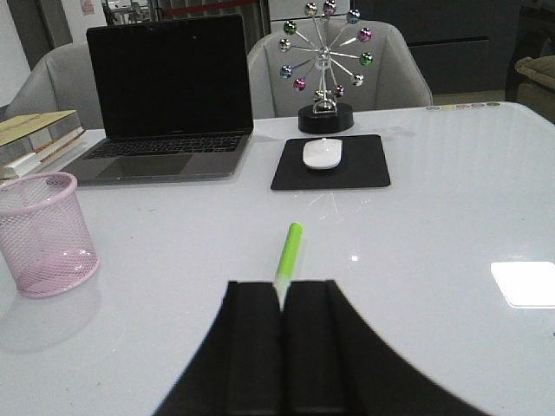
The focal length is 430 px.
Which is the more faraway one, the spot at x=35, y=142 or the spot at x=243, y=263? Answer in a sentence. As for the spot at x=35, y=142 and the spot at x=243, y=263, the farther away is the spot at x=35, y=142.
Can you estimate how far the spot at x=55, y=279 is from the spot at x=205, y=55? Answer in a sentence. The 3D distance between the spot at x=205, y=55 and the spot at x=55, y=279 comes to 50.5 centimetres.
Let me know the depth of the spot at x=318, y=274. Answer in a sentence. The distance from the camera to the spot at x=318, y=274 is 41.5 centimetres.
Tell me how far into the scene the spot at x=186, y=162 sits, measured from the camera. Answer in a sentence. Along the camera's viewing axis, the spot at x=186, y=162 is 69.0 centimetres out.
